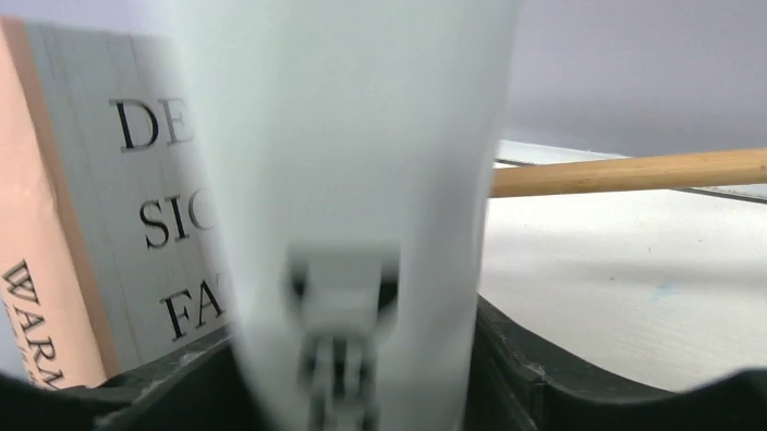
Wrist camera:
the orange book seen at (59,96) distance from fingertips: 10.4 cm.
